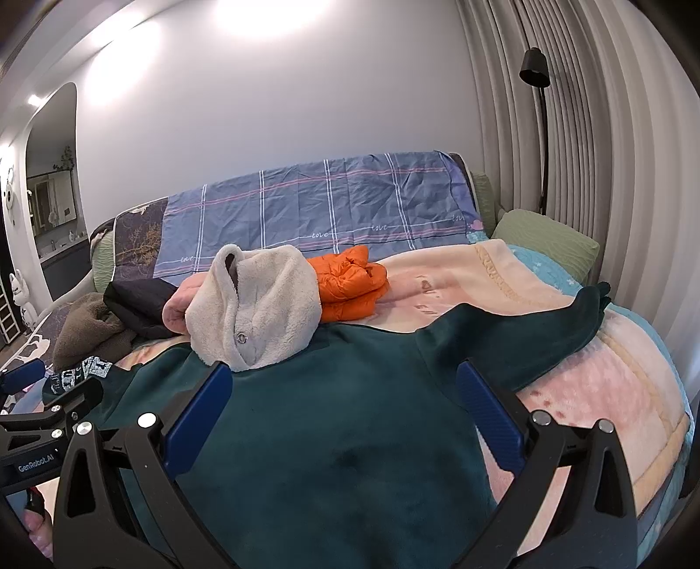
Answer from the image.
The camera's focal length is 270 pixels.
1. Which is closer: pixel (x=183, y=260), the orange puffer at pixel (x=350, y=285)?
The orange puffer at pixel (x=350, y=285).
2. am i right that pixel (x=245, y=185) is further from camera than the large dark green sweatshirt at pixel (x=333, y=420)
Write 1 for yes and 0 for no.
1
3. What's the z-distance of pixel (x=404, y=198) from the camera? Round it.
1.16 m.
